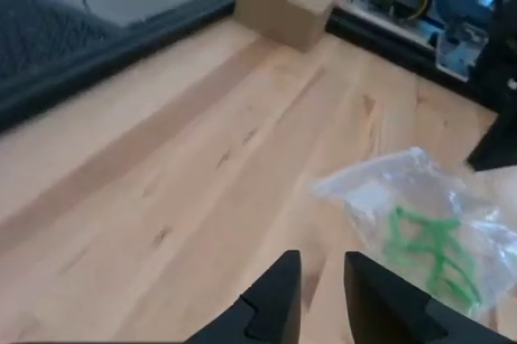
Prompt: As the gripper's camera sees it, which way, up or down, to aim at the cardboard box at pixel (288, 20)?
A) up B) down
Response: A

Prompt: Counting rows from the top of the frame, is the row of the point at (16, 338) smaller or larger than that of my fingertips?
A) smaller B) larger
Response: B

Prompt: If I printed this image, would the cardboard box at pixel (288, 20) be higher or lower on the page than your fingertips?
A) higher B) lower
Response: A

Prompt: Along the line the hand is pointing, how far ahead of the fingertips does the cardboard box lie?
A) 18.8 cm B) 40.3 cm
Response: B

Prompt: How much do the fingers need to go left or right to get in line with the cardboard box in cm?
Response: 1.3 cm left

